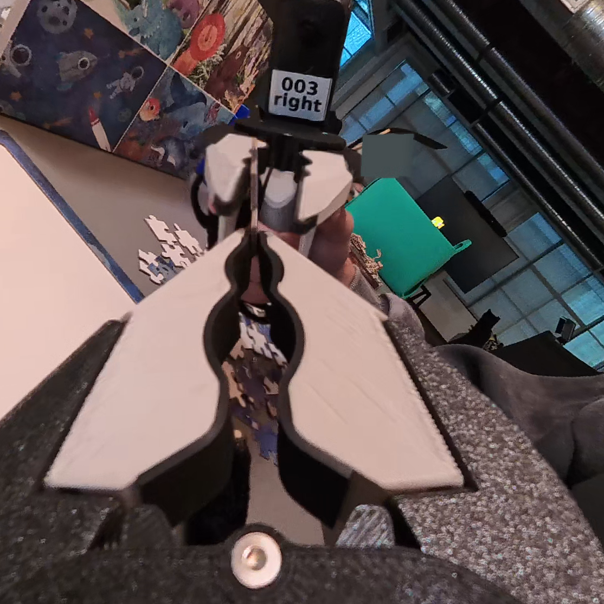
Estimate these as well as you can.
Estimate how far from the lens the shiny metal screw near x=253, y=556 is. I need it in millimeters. I'd estimate 55 millimeters.
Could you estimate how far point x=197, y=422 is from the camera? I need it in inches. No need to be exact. I'd say 3 inches.
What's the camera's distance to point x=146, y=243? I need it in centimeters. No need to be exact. That's 39 centimeters.
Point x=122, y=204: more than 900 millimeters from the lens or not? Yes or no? no
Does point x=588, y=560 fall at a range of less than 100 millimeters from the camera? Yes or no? yes
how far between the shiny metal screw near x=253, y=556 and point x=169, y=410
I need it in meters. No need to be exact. The distance is about 0.03 meters.
